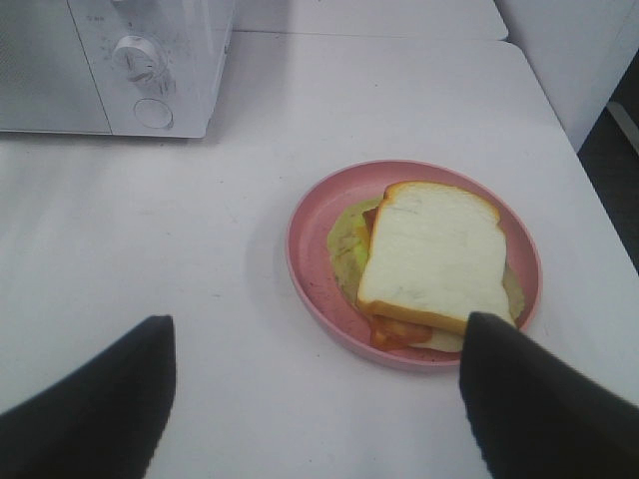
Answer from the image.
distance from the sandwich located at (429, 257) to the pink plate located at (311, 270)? about 10.3 cm
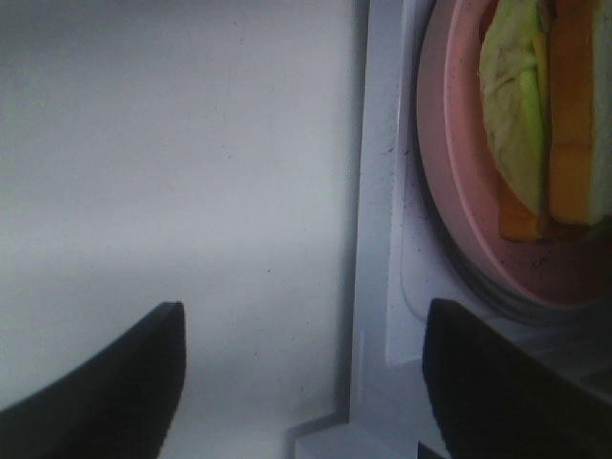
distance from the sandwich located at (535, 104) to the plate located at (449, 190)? about 7.6 cm
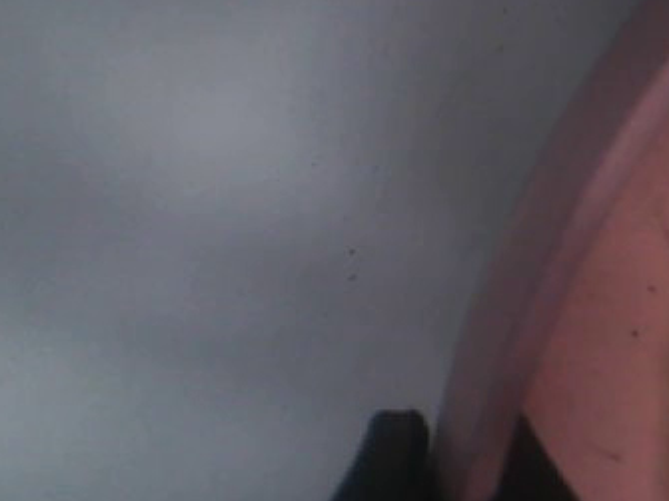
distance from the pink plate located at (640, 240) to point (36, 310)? about 12.9 cm
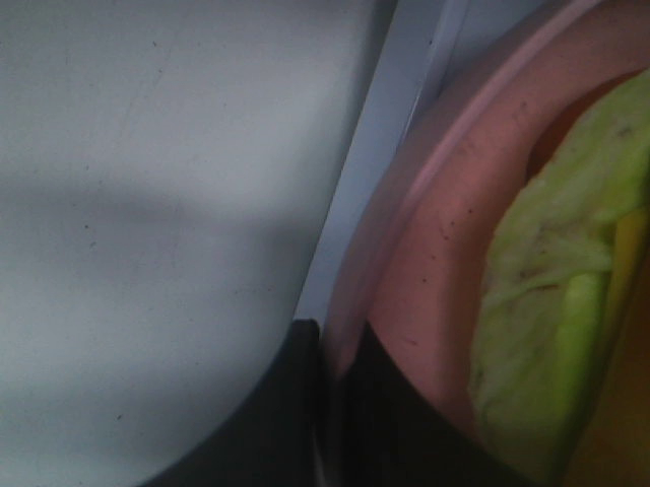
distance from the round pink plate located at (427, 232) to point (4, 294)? about 13.3 cm
